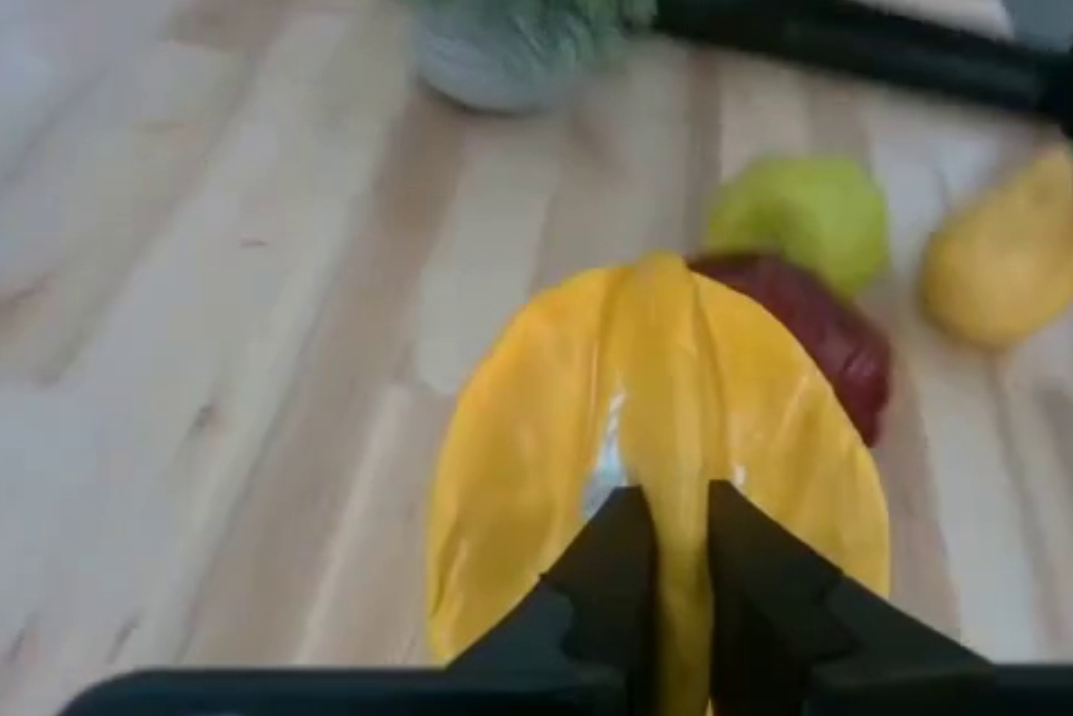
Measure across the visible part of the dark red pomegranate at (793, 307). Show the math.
Physical span ≈ 7.0 cm
Endpoints: (740, 254), (885, 399)
Apparent span = sqrt((885 - 740)^2 + (399 - 254)^2) = 205 px
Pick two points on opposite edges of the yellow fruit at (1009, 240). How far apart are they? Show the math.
Physical span ≈ 6.0 cm
Endpoints: (980, 198), (1058, 311)
Apparent span = sqrt((1058 - 980)^2 + (311 - 198)^2) = 137 px
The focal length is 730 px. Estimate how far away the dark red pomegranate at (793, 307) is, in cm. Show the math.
Depth = focal length * physical span / apparent span = 730 * 7.0 / 205 = 24.9 cm
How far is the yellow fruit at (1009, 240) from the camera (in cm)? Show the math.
Depth = focal length * physical span / apparent span = 730 * 6.0 / 137 = 32.0 cm
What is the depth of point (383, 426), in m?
0.268
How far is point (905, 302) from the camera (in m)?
0.357
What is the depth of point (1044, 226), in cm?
30.1
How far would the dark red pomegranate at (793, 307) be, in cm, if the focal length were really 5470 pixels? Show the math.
Depth = focal length * physical span / apparent span = 5470 * 7.0 / 205 = 186.8 cm
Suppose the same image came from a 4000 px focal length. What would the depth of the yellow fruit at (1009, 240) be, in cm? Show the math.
Depth = focal length * physical span / apparent span = 4000 * 6.0 / 137 = 175.2 cm
